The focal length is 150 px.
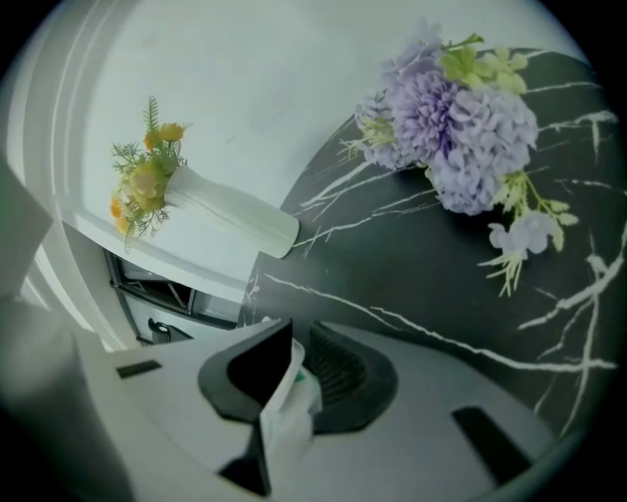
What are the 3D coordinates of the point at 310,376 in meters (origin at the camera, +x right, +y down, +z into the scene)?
(-0.002, 0.104, 0.104)

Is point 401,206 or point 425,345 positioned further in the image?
point 401,206

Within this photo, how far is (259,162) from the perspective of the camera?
39.7 cm

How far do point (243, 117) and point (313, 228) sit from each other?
39.0cm

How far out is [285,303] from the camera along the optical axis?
8.74 inches

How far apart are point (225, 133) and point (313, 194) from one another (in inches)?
13.07

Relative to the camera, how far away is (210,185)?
0.671 ft

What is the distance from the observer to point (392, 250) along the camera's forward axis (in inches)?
4.54

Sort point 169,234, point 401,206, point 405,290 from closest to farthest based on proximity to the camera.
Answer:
point 405,290, point 401,206, point 169,234

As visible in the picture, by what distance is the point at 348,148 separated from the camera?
0.246 metres

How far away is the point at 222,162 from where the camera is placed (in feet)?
1.212

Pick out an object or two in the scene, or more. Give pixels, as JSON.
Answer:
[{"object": "pack", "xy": [289, 414]}]

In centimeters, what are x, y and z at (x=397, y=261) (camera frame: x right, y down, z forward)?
(6.5, 0.8, 10.8)

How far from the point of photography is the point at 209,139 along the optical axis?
31.8 cm

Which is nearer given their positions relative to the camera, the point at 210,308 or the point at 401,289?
the point at 401,289

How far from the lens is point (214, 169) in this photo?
14.75 inches

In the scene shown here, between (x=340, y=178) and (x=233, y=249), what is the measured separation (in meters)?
0.511
